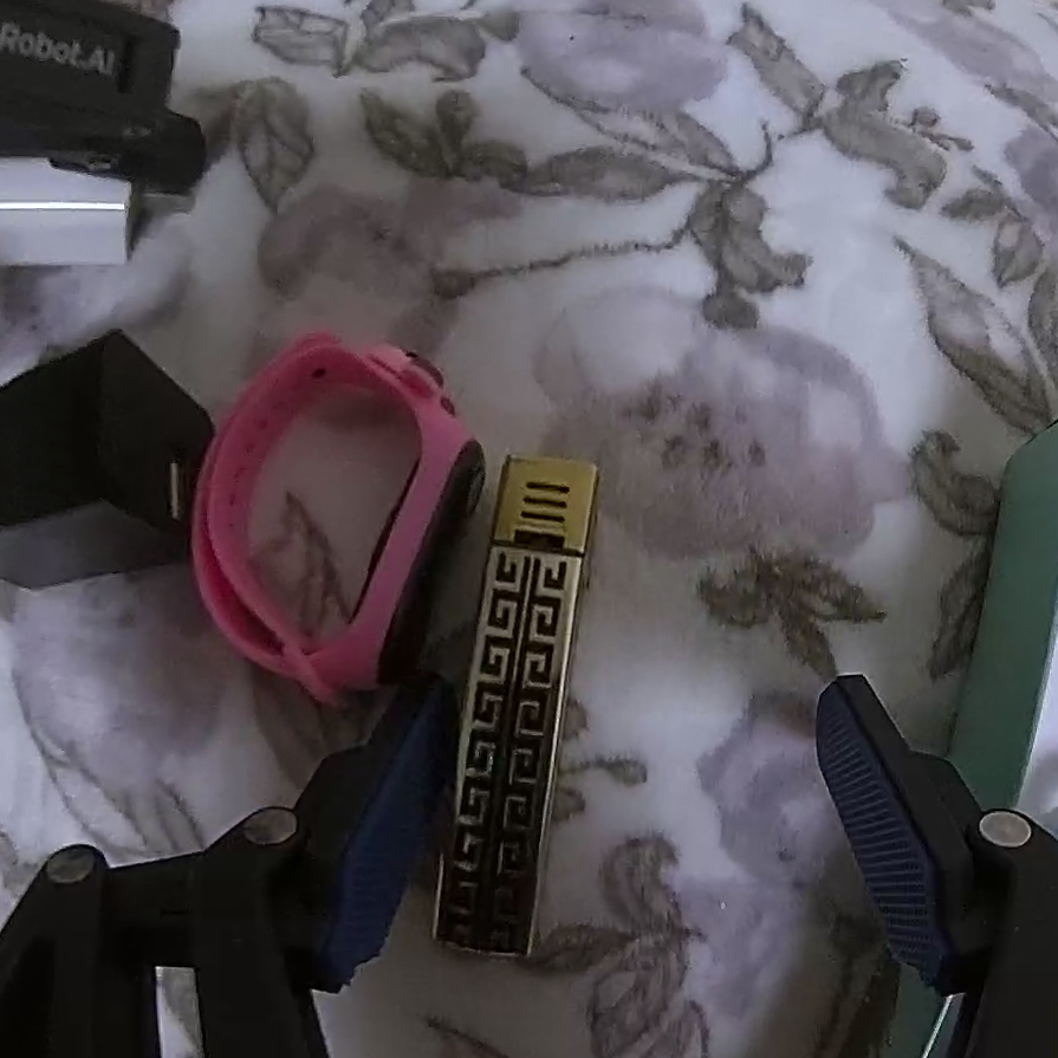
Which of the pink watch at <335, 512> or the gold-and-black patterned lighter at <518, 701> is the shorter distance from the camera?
Closer: the gold-and-black patterned lighter
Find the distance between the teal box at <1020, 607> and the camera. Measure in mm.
That's 119 millimeters.
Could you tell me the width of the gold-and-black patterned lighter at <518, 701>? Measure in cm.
1.6 centimeters
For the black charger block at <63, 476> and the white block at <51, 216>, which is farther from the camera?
I'd go with the white block.
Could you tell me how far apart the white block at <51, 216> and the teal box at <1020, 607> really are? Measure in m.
Around 0.222 meters.
